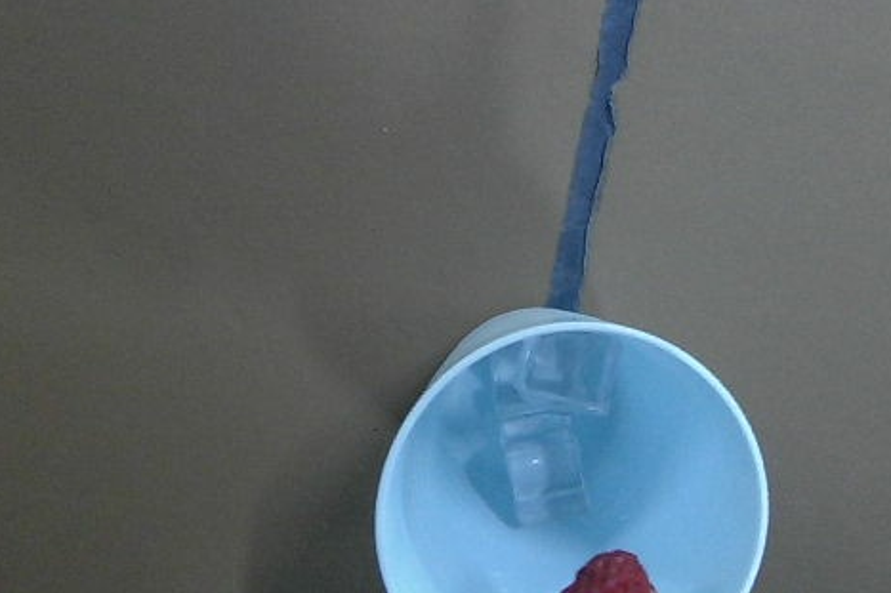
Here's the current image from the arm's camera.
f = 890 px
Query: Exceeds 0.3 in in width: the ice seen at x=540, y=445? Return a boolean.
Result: True
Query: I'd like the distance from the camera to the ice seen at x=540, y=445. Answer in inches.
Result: 9.8 in
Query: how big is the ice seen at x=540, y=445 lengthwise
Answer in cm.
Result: 2.9 cm
